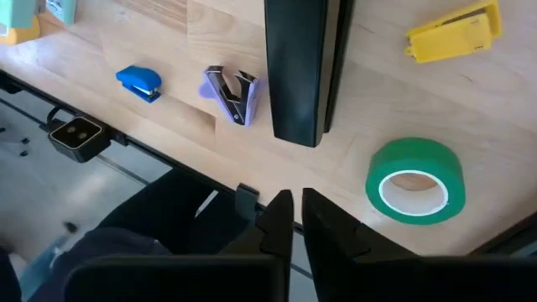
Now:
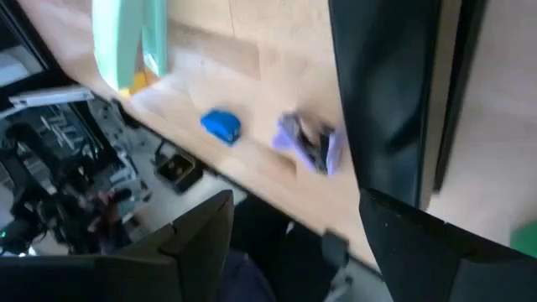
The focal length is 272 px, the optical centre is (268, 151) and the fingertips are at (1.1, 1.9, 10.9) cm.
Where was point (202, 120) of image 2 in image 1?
[117, 74]
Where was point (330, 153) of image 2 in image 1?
[249, 101]
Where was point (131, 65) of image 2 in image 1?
[31, 2]
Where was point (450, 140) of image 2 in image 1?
[336, 90]
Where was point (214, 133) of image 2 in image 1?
[131, 89]
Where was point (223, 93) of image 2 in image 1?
[144, 48]
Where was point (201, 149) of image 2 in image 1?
[111, 114]
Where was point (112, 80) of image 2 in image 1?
[5, 16]
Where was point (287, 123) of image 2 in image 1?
[213, 73]
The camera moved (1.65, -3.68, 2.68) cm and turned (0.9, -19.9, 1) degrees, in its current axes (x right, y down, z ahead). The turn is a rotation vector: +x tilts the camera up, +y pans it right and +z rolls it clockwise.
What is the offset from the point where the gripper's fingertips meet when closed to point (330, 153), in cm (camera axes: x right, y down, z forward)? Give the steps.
Match in image 1: (249, 101)
Lens distortion: small
Corrected for the turn = (249, 101) rotated by (-0.9, 19.9, -1) degrees = (345, 103)
Shift in y = 103 - 153 = -50 px
Pixels from centre = 103 - 151 = -48 px
Depth = (focal length · move down - pixels from centre · move ahead) / shift = (272 · (-3.68) - (-48) · 2.68) / (-50) = (-1000.96 - (-128.64)) / (-50) = -872.32 / (-50) = 17.4 cm
Right of the camera = (x - centre x) · depth / focal length = (330 - 268) · 17.4 / 272 = 4.0 cm
Down from the camera = (y - centre y) · depth / focal length = (153 - 151) · 17.4 / 272 = 0.1 cm
Offset = (right, down, depth) - fingertips = (4.0, 0.1, 17.4) - (1.1, 1.9, 10.9) = (2.9, -1.8, 6.5) cm
Between the fingers? no
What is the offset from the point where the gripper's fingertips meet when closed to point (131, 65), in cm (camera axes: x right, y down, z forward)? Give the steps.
Match in image 1: (31, 2)
Lens distortion: small
Corrected for the turn = (31, 2) rotated by (-0.9, 19.9, -1) degrees = (162, 38)
Shift in x = 162 - 131 = 31 px
Pixels from centre = 162 - 268 = -106 px
Depth = (focal length · move right - pixels from centre · move ahead) / shift = (272 · 1.65 - (-106) · 2.68) / 31 = (448.8 - (-284.08)) / 31 = 732.88 / 31 = 23.6 cm
Right of the camera ≈ -12.1 cm
Down from the camera ≈ -7.5 cm
Offset = (right, down, depth) - fingertips = (-12.1, -7.5, 23.6) - (1.1, 1.9, 10.9) = (-13.2, -9.4, 12.7) cm
Between the fingers? no
